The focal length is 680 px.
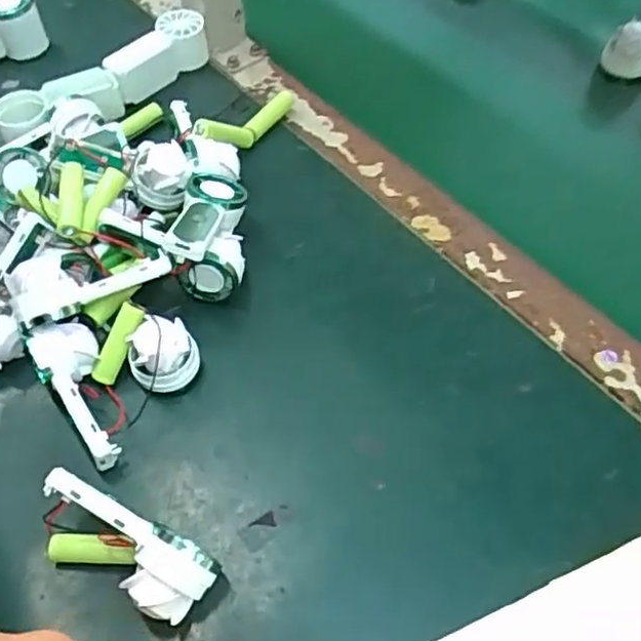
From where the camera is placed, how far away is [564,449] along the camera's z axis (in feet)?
1.277

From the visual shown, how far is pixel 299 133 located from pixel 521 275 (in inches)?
8.62

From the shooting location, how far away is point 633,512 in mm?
363

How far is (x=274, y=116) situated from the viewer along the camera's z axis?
1.856ft

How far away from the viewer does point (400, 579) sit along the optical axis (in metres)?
0.347

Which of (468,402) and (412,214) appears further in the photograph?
(412,214)

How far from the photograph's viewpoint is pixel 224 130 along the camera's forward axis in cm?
52.1

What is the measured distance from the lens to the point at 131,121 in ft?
1.867

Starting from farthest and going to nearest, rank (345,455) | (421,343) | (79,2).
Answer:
(79,2) → (421,343) → (345,455)

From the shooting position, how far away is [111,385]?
40.9 cm

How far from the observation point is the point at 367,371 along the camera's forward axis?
418 mm

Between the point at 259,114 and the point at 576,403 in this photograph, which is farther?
the point at 259,114

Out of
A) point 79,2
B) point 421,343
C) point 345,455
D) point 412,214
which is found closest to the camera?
point 345,455

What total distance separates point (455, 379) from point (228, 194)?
0.659 ft

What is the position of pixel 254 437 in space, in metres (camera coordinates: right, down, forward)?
(-0.038, 0.068, 0.393)

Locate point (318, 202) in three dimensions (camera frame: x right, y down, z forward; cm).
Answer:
(-0.2, -8.7, 51.0)

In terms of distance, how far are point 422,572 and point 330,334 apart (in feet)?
0.509

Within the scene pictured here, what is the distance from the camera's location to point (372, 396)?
0.408 m

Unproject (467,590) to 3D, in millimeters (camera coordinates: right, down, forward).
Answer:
(74, 136, 342)

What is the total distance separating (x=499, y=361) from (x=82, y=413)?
0.248m

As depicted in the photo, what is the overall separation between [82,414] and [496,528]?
0.233 m

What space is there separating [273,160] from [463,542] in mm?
328

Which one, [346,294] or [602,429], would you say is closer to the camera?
[602,429]
